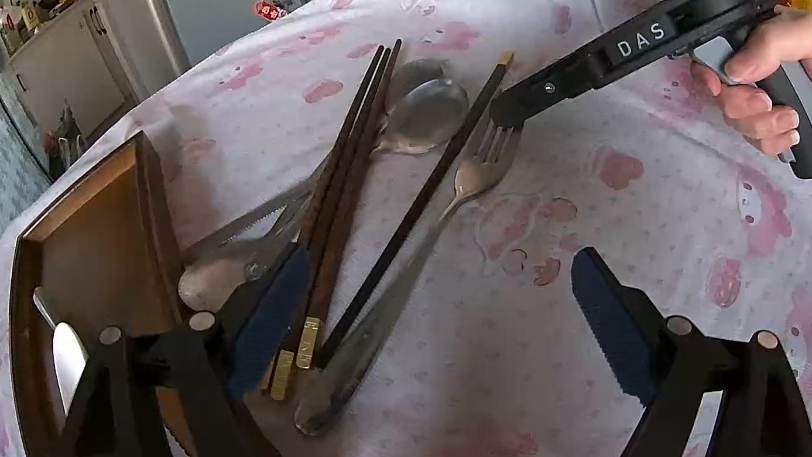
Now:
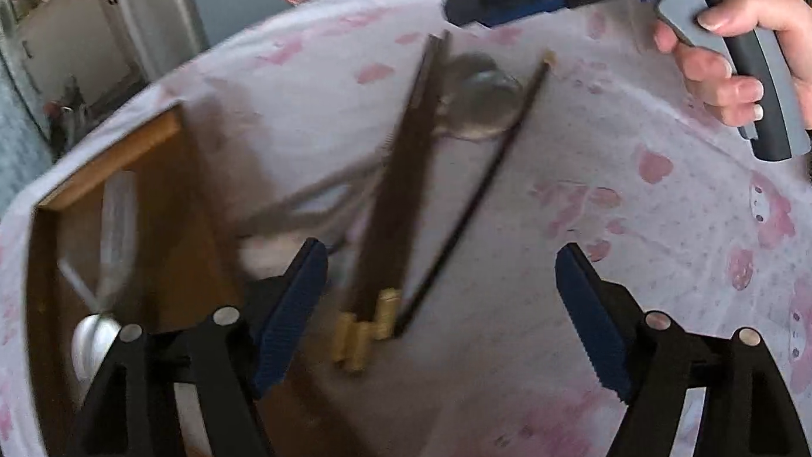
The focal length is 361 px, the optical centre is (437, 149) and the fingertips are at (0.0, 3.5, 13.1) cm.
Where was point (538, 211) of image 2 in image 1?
[478, 230]
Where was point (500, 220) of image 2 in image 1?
[437, 241]
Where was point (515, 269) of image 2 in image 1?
[449, 296]
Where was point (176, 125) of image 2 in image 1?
[137, 156]
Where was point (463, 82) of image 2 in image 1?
[405, 95]
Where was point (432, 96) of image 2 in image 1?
[376, 111]
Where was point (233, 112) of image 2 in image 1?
[190, 139]
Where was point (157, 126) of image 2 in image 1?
[122, 157]
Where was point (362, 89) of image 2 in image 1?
[310, 109]
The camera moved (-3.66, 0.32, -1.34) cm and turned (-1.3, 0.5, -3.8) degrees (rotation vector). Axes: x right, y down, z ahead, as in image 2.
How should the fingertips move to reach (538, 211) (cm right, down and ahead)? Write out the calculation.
In image 1: (478, 230)
Lens distortion: small
With the camera's turn undone = (478, 230) rotated by (1.3, -0.5, 3.8) degrees = (469, 224)
Disparity in x = 469 - 538 = -69 px
Pixels from centre = 469 - 437 = 32 px
Depth = (focal length * move right - pixels from centre * move ahead) / disparity = (361 * (-3.66) - 32 * (-1.34)) / (-69) = (-1321.26 - (-42.88)) / (-69) = -1278.38 / (-69) = 18.5 cm
Right of the camera: about 5.4 cm
Down from the camera: about 3.3 cm
Offset = (right, down, depth) - fingertips = (5.4, 3.3, 18.5) - (0.0, 3.5, 13.1) = (5.4, -0.2, 5.4) cm
Between the fingers? no
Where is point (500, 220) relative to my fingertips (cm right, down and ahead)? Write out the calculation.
In image 1: (437, 241)
Lens distortion: small
With the camera's turn undone = (437, 241) rotated by (1.3, -0.5, 3.8) degrees = (428, 232)
Disparity in x = 428 - 500 = -72 px
Pixels from centre = 428 - 437 = -9 px
Depth = (focal length * move right - pixels from centre * move ahead) / disparity = (361 * (-3.66) - (-9) * (-1.34)) / (-72) = (-1321.26 - 12.06) / (-72) = -1333.32 / (-72) = 18.5 cm
Right of the camera = (x - centre x) * depth / focal length = (500 - 437) * 18.5 / 361 = 3.2 cm
Down from the camera = (y - centre y) * depth / focal length = (220 - 149) * 18.5 / 361 = 3.6 cm
Offset = (right, down, depth) - fingertips = (3.2, 3.6, 18.5) - (0.0, 3.5, 13.1) = (3.2, 0.1, 5.4) cm
Between the fingers? no
